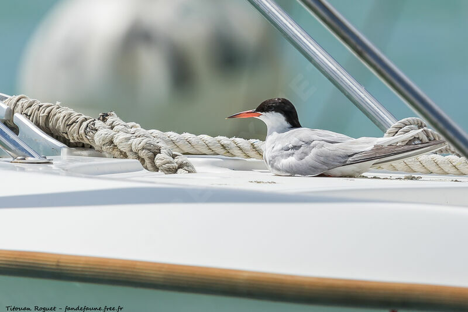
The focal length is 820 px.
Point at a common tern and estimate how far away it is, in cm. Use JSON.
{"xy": [324, 145], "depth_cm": 123.9}
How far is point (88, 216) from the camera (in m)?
0.99
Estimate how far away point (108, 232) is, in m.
0.97
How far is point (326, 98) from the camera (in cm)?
175.0
